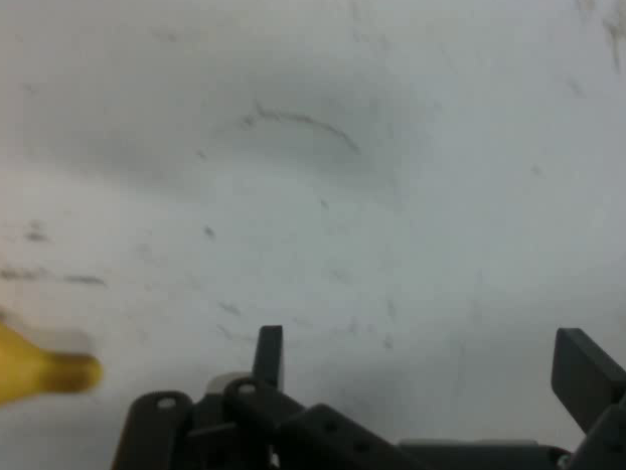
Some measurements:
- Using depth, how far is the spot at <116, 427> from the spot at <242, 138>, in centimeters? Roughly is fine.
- 16 cm
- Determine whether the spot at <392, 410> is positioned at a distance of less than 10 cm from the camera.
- no
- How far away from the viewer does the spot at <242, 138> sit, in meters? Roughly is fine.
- 0.29 m
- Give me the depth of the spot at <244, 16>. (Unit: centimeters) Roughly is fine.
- 28 cm
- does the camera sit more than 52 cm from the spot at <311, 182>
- no
